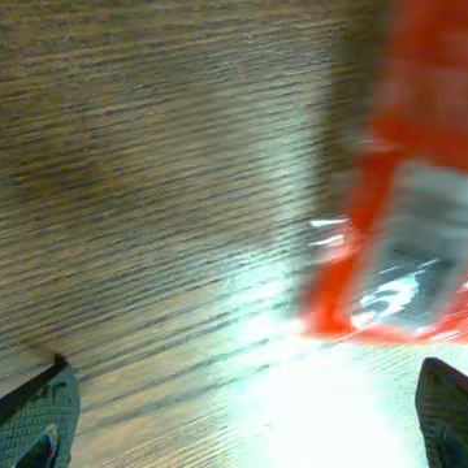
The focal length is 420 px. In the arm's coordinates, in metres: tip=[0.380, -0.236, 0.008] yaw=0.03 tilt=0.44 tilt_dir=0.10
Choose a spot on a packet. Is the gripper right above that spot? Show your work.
Packet: at (456, 195)
Going straight down, the gripper lands at: (215, 336)
Gap right in the image ~ 0.069 m
Gap up in the image ~ 0.032 m
Image right, in the arm's axes = (cos(yaw), sin(yaw)) = (cos(0.03), sin(0.03)) = (1.000, 0.030)
Image up, in the arm's axes = (-sin(yaw), cos(yaw)) = (-0.030, 1.000)
Move = gap right * image right + gap up * image up = 0.069 * (1.000, 0.030) + 0.032 * (-0.030, 1.000) = (0.068, 0.034) m
Goal = tip + move = (0.380, -0.236) + (0.068, 0.034) = (0.448, -0.202) m
Distance to move = sqrt(0.068**2 + 0.034**2) = 0.076 m
Lined up (within 0.02 m)? 0.076 >= 0.02, so no
